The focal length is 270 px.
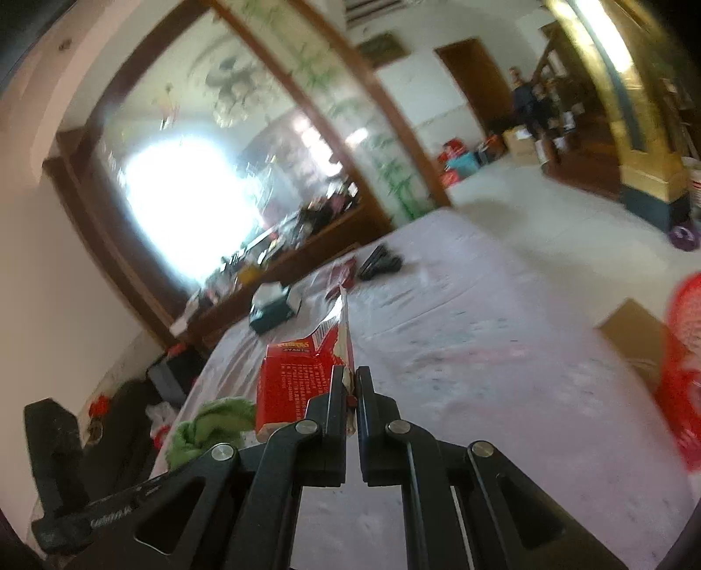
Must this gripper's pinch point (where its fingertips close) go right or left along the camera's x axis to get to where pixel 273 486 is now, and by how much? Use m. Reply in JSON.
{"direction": "left", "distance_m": 0.019}

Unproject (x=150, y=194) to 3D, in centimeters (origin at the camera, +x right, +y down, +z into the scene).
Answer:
(-136.0, -75.7, 140.9)

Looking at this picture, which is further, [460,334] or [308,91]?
[308,91]

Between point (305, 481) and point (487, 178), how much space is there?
3.790 m

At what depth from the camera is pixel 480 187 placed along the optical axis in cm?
279.5

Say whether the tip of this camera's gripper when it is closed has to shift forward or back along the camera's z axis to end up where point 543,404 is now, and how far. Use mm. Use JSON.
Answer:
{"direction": "forward", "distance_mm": 52}

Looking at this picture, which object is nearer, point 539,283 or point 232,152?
point 539,283

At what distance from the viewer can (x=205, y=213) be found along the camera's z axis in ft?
5.900

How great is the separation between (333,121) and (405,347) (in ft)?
3.107

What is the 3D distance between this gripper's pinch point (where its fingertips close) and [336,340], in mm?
24

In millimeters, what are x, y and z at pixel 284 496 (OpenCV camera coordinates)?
(-15, 47, 52)

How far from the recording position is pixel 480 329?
1.006ft

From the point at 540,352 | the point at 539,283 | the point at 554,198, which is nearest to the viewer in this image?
the point at 540,352

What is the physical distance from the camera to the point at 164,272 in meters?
1.374

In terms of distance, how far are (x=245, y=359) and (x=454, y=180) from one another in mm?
3839

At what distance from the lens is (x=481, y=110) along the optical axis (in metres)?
3.213

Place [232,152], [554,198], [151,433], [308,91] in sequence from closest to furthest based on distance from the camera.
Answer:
[308,91] < [151,433] < [554,198] < [232,152]

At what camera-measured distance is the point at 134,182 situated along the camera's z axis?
1.311 meters

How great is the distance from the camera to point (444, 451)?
71 millimetres

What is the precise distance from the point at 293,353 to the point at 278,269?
932 mm

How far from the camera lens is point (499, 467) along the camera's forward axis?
0.057 meters

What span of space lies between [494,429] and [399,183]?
1.020m

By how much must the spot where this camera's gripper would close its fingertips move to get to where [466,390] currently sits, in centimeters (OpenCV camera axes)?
(12.8, 5.6, 12.6)

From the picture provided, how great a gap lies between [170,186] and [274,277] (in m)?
1.384

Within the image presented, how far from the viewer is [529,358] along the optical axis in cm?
22.8

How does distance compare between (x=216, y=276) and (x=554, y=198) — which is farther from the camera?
(x=554, y=198)

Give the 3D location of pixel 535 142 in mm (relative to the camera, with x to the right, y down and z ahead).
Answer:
(2184, -1834, 2094)
